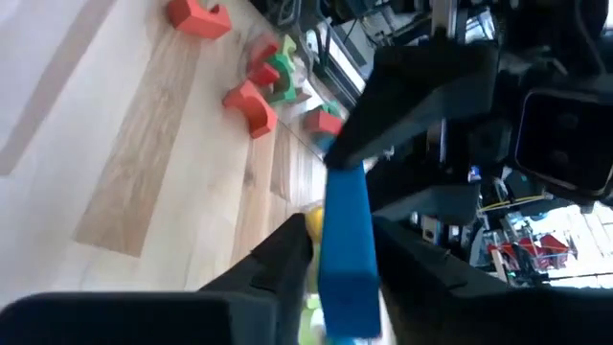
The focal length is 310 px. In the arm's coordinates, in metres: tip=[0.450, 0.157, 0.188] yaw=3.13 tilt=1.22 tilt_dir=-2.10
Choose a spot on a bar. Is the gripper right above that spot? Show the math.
Bar: pixel (347, 230)
Going straight down, the gripper lands at: (99, 297)
Gap right in the image ≈ -0.016 m, after correcting for the viewing angle (in raw pixels, the point is right of the landing spot)
Gap up in the image ≈ -0.010 m, after correcting for the viewing angle (in raw pixels, the point is above the landing spot)
Image right, in the arm's axes = (cos(yaw), sin(yaw)) = (cos(3.13), sin(3.13)) = (-1.000, 0.012)
Image up, in the arm's axes = (-sin(yaw), cos(yaw)) = (-0.012, -1.000)
Move = gap right × image right + gap up × image up = -0.016 × (-1.000, 0.012) + (-0.010) × (-0.012, -1.000) = (0.016, 0.010) m
Goal = tip + move = (0.450, 0.157) + (0.016, 0.010) = (0.466, 0.167) m
Length of the move = √(0.016² + 0.010²) = 0.019 m
Lined up (within 0.02 m)? 0.019 < 0.02, so yes
